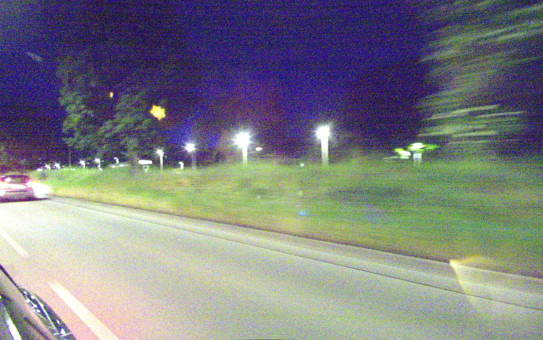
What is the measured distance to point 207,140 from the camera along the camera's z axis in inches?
1476

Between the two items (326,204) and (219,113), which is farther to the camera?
(219,113)

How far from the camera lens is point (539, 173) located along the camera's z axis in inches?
204

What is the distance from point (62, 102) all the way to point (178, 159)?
36.7 m

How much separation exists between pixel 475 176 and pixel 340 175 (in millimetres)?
3138

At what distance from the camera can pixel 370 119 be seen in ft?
81.7

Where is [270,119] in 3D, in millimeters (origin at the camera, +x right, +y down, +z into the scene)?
(455, -7256, 42786)

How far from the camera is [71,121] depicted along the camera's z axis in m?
19.4

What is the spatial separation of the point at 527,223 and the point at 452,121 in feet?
7.66

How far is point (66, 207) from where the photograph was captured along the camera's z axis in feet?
43.4

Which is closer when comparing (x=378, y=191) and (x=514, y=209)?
(x=514, y=209)

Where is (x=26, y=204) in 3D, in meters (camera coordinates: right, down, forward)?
(-12.49, 1.81, 14.65)

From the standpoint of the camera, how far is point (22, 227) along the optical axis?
826 centimetres

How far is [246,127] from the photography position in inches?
1451

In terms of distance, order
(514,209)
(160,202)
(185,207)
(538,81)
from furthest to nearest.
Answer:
(160,202) > (185,207) > (538,81) > (514,209)

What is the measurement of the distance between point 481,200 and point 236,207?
17.5 ft

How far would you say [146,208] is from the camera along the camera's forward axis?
10.3m

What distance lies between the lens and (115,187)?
45.3 feet

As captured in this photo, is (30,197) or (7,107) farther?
(7,107)

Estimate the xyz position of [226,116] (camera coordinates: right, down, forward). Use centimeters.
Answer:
(-486, -621, 3412)

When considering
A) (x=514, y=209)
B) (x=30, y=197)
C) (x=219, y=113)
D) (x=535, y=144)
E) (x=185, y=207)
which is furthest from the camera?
(x=219, y=113)

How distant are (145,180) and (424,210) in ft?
48.0

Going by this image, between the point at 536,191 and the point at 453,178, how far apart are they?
1.48 m
